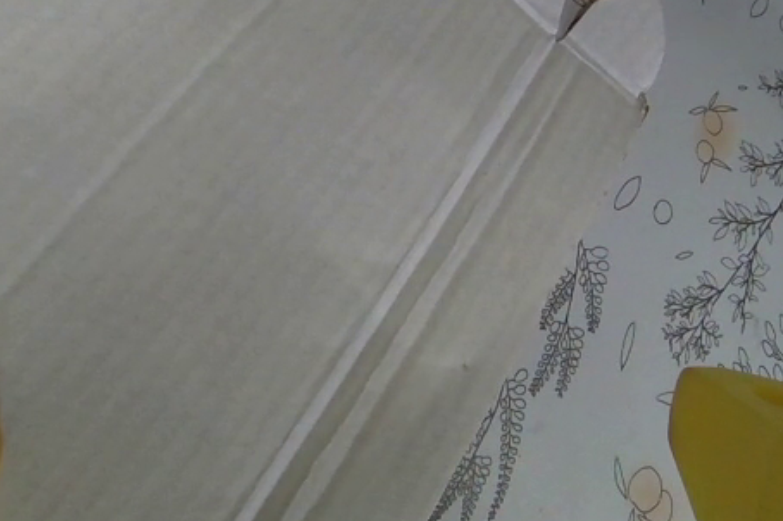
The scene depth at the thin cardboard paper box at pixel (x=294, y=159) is 125 millimetres.
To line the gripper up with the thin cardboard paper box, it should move 6 millimetres to the left and 17 millimetres up.
